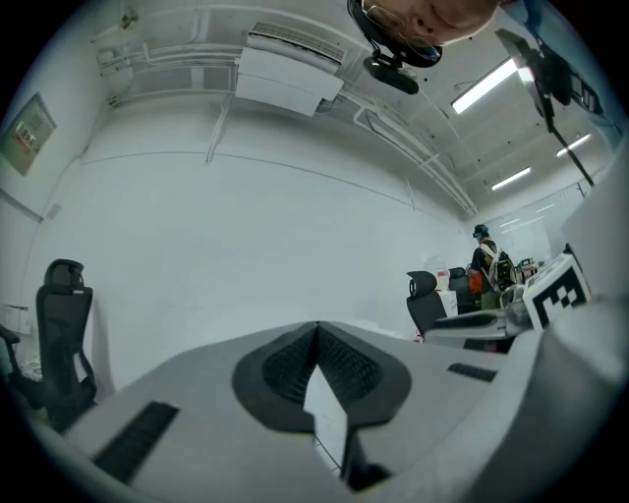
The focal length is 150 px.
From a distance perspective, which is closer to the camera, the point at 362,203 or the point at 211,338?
the point at 211,338

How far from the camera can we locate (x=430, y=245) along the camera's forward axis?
74.84 inches

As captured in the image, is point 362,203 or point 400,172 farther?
point 400,172

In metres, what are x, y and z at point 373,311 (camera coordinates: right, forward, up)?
(0.494, 1.144, -0.529)

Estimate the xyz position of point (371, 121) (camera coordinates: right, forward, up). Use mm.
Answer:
(618, 1279, 1432)

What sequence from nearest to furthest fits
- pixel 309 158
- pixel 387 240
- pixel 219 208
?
1. pixel 219 208
2. pixel 309 158
3. pixel 387 240

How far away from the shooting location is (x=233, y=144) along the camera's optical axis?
1.000 meters

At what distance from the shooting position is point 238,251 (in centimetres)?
83.5

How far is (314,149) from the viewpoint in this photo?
4.455 ft

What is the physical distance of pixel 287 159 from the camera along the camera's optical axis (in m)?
1.168

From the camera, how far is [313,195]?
3.868 feet

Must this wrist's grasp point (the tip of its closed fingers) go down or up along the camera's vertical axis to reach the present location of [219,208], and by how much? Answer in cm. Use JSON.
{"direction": "up", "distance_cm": 31.8}

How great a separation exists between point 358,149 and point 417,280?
1.805 meters

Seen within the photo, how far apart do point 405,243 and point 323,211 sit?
3.603 ft

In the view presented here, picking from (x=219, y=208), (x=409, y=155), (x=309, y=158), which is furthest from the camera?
(x=409, y=155)

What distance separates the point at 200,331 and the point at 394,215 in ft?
6.748

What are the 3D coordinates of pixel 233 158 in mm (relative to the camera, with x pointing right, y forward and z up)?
(-642, 961, 713)

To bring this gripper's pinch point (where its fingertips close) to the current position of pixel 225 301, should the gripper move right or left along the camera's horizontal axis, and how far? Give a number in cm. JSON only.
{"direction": "left", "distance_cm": 51.5}

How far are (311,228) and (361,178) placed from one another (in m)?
0.965

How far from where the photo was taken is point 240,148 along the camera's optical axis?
100.2 cm

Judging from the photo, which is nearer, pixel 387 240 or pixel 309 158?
pixel 309 158

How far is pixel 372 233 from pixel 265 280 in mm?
1057

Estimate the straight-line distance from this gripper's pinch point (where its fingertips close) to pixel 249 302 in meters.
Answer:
0.823

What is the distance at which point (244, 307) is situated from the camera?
30.25 inches

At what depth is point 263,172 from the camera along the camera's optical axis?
104.5 centimetres

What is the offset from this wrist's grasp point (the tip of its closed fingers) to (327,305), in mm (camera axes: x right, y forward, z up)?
(78, 880, -335)

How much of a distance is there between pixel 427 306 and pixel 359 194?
3.863 feet
